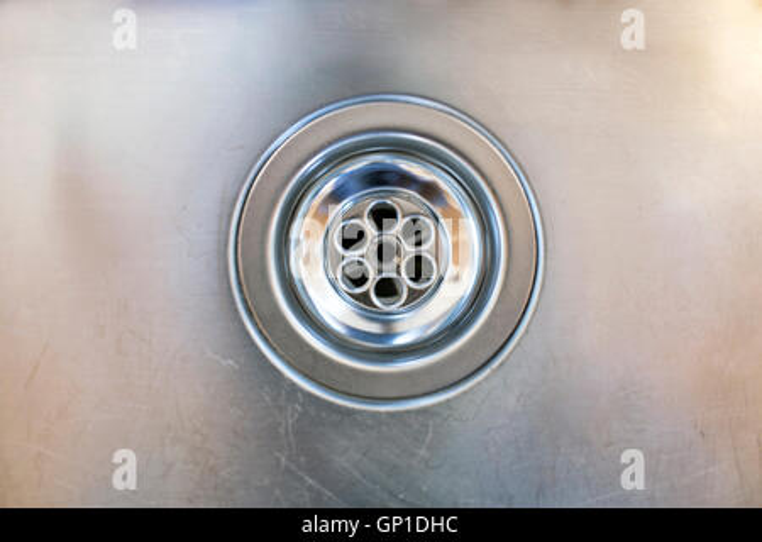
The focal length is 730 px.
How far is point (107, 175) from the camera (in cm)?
26.8
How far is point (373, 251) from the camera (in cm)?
27.6
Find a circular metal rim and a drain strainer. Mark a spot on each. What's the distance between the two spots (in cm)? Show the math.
Circular metal rim: at (403, 400), depth ≈ 25.6 cm
Drain strainer: at (385, 251), depth ≈ 27.7 cm
Gap across the image ≈ 5.4 cm
Depth gap = 27.7 − 25.6 = 2.1 cm
Straight-line distance = √(gap across the image² + depth gap²) = √(5.4² + 2.1²) = 5.8 cm
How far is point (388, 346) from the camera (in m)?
0.27
